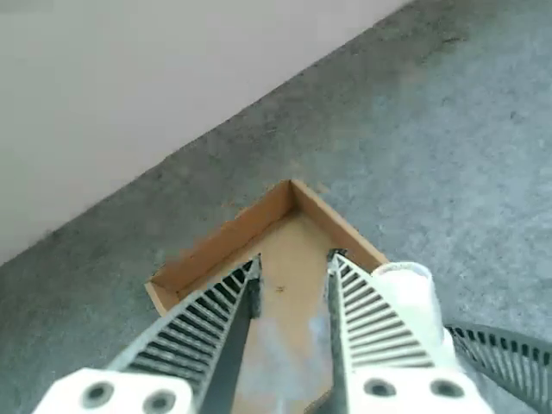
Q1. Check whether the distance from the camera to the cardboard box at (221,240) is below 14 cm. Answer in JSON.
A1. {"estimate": false}

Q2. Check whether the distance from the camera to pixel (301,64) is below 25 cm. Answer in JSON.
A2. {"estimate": false}

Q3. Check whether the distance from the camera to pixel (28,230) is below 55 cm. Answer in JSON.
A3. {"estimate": true}

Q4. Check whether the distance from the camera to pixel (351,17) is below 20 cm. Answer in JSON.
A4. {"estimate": false}

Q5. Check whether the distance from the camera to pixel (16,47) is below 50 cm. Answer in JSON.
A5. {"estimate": true}

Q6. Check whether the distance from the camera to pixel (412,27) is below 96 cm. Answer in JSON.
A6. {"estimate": true}

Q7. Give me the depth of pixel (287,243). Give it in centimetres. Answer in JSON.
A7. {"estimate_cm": 35.1}

